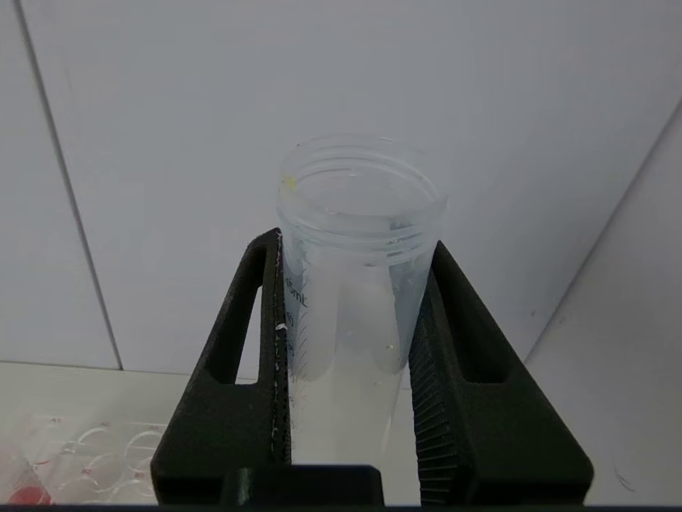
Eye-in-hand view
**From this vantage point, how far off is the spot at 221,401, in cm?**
The spot at 221,401 sits about 7.5 cm away.

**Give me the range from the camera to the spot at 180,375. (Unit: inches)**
About 18.0 in.

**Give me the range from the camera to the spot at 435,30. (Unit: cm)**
I'd estimate 26.7 cm.

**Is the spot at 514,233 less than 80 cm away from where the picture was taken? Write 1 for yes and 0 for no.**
1

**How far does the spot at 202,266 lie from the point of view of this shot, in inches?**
The spot at 202,266 sits about 14.5 in away.

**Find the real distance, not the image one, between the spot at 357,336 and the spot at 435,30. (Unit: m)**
Somewhere around 0.227 m.

